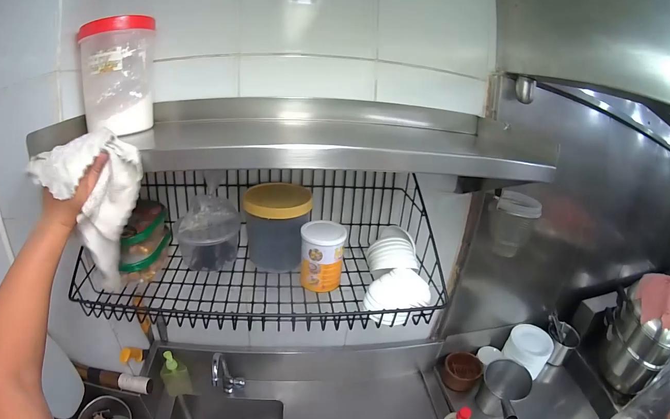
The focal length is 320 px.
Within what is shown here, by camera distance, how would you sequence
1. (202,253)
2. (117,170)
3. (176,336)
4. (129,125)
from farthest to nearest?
(176,336)
(202,253)
(129,125)
(117,170)

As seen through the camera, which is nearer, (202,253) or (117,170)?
(117,170)

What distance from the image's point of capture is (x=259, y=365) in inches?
35.81

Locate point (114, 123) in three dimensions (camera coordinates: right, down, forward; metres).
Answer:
(-0.399, -0.165, 0.468)

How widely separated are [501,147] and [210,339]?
39.18 inches

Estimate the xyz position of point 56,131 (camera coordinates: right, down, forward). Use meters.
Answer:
(-0.516, -0.158, 0.415)

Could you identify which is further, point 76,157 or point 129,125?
point 129,125

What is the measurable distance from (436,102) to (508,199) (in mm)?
282

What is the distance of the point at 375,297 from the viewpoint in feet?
1.841

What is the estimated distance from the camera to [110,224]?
1.147ft

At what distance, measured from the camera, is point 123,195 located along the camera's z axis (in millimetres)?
358

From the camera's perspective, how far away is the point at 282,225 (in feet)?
2.103

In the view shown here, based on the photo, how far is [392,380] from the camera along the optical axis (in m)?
1.042

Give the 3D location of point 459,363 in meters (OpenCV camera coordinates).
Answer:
(0.463, 0.538, 0.987)

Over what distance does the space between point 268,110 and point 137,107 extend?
0.338m

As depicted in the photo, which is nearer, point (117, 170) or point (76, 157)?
point (76, 157)

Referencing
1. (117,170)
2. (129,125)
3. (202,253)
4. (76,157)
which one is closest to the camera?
(76,157)

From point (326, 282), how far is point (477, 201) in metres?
0.494

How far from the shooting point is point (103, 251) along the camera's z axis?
36.4cm

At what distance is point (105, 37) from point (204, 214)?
1.360ft

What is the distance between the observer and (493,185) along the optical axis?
78.8 centimetres

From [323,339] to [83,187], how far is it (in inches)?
31.37

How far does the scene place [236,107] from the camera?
2.448 ft
